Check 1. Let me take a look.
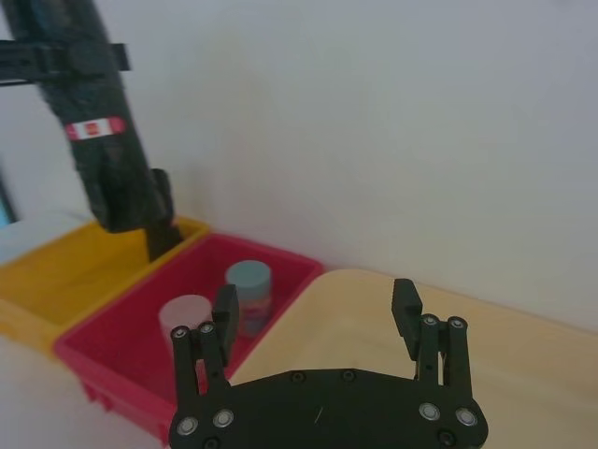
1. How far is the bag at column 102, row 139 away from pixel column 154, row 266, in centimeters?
24.5 centimeters
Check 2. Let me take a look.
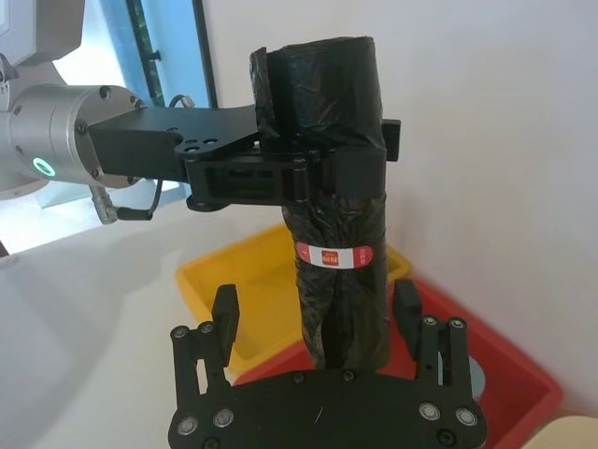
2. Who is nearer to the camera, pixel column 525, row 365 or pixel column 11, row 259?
pixel column 525, row 365
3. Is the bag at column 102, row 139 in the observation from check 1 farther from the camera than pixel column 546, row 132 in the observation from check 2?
nope
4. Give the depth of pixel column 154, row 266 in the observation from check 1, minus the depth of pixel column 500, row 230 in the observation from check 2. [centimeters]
11.7 centimeters
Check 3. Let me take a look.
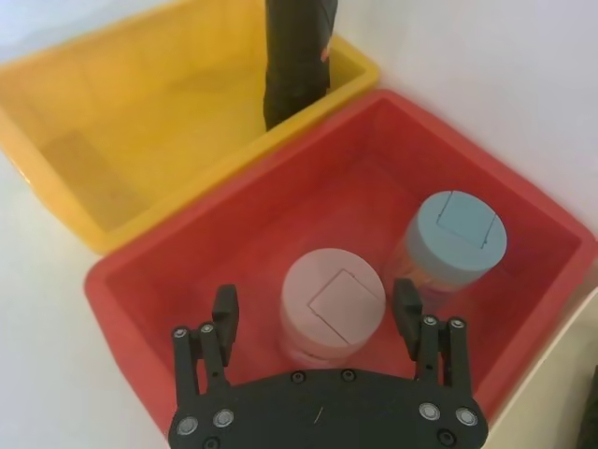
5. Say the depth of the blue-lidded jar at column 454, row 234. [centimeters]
19.5 centimeters
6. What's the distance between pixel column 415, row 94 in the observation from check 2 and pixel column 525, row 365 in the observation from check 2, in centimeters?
27.7 centimeters
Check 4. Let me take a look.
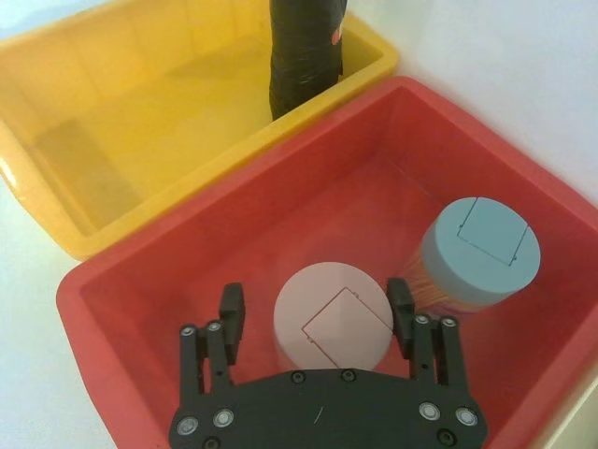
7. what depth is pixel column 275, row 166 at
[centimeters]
20.8 centimeters
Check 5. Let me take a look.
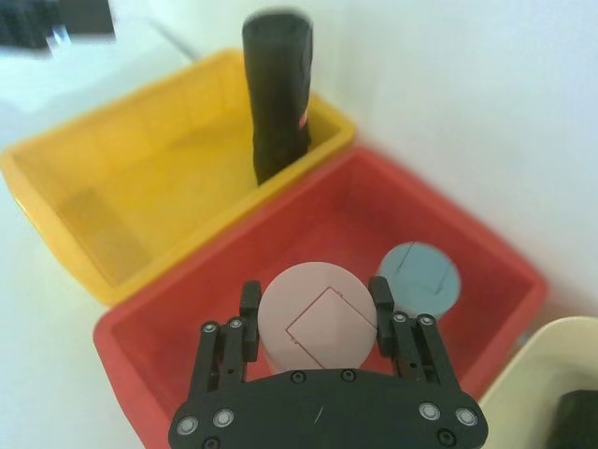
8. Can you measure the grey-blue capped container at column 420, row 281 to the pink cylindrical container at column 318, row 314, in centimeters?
9.6 centimeters
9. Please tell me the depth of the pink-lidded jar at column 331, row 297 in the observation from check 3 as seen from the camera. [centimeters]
17.3 centimeters
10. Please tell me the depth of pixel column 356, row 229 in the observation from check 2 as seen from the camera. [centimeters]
15.2 centimeters
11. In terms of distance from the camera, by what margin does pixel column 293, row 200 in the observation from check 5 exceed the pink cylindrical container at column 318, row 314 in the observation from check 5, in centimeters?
12.7 centimeters
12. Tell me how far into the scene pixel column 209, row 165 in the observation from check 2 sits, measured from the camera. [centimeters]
13.7 centimeters
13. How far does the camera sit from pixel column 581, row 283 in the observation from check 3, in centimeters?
20.6 centimeters
